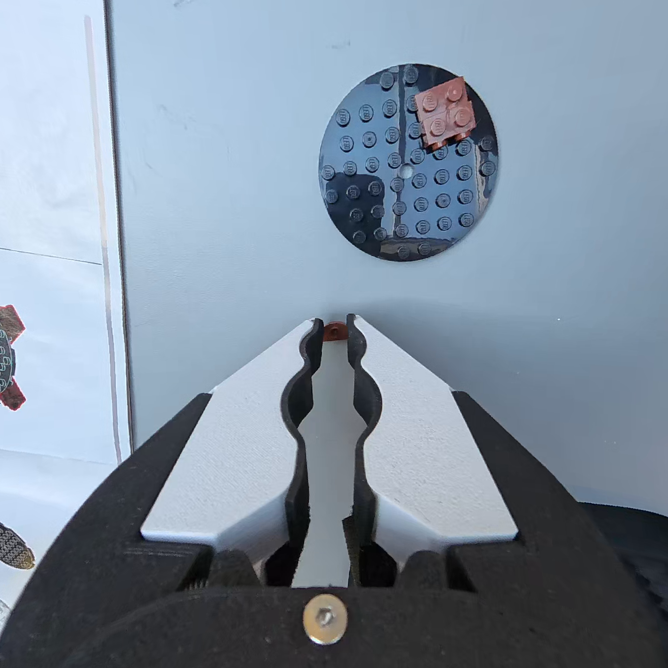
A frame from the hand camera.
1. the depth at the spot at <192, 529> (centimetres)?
~6.3cm
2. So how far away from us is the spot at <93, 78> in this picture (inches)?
~5.5in
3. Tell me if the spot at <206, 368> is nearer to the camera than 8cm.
No
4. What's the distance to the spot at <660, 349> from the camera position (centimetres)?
~15.9cm
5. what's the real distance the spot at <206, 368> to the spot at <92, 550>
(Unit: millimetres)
~114mm
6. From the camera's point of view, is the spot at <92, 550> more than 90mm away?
No
